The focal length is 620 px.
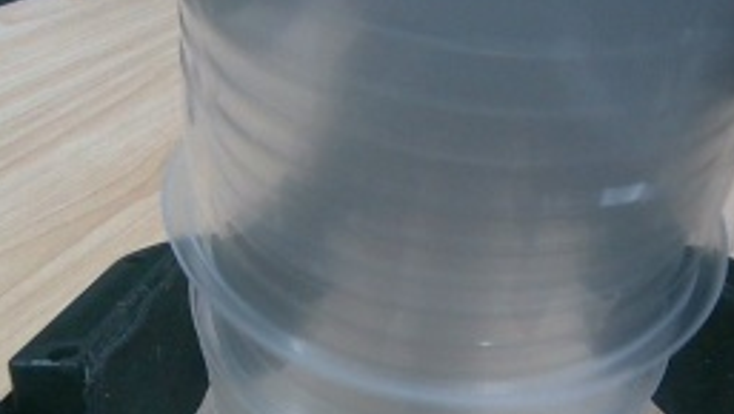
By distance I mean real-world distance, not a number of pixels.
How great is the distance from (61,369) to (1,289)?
0.554ft

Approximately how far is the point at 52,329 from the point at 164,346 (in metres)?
0.016

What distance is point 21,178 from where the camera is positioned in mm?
253

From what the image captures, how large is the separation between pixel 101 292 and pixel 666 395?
0.086 m

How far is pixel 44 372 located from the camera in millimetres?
64

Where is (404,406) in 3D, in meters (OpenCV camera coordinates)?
(0.004, 0.023, 0.071)

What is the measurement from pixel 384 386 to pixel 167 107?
0.841ft

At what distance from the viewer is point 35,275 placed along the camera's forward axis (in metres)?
0.212

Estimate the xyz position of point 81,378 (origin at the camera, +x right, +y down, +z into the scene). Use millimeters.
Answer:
(-30, 18, 65)

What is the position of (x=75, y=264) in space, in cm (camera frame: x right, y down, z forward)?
(-10.3, 2.0, 21.7)

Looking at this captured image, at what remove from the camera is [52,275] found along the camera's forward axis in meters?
0.213

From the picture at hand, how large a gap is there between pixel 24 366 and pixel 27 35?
338mm

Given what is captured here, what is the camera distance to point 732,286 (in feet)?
0.277

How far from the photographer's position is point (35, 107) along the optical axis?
293 mm

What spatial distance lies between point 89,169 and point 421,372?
0.737 ft

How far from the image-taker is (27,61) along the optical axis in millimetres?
325

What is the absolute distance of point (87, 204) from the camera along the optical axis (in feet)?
0.796

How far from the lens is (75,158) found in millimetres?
265
